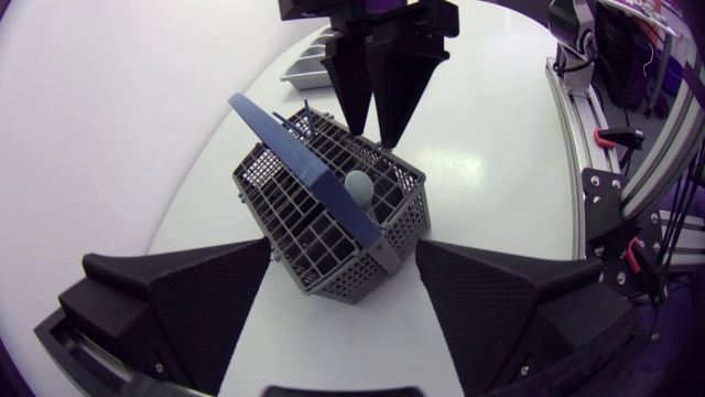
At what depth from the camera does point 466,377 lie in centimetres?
5.1

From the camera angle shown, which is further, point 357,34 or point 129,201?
point 129,201

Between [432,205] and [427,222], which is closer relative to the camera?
[427,222]

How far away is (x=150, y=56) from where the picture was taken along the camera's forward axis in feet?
1.574

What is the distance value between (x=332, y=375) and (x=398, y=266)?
0.544ft

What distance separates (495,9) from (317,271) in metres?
0.873

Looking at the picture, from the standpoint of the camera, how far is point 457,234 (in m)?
0.285

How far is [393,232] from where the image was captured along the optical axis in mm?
226

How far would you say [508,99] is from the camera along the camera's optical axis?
35.8 centimetres

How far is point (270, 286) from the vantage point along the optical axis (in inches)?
13.64

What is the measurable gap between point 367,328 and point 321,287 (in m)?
0.116

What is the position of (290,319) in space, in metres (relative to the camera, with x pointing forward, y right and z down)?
(0.305, -0.072, 0.194)

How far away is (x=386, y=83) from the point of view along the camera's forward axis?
0.153 meters

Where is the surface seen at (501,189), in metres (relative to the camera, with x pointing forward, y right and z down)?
(0.288, 0.216, 0.012)

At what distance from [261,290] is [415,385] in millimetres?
260

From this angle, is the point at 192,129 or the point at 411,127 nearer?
the point at 411,127

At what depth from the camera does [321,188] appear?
145 mm
